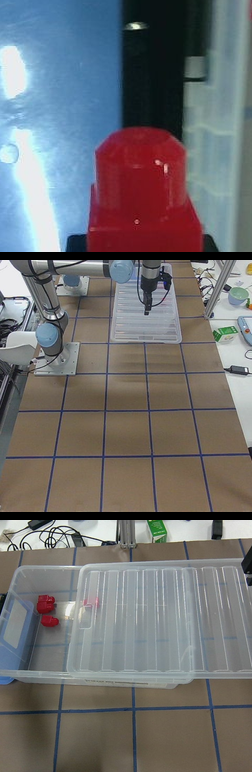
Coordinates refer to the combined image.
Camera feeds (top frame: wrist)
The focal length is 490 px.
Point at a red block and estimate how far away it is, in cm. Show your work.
Location: (140, 233)
Edges: (88, 233), (202, 233)
Size in pixels = 202 - 88 = 114 px
Actual size ≈ 3.0 cm
Distance = focal length * actual size / size in pixels = 490 * 3.0 / 114 = 12.9 cm
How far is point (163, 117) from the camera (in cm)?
23.2
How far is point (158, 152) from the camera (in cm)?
13.2
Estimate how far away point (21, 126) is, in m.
0.380
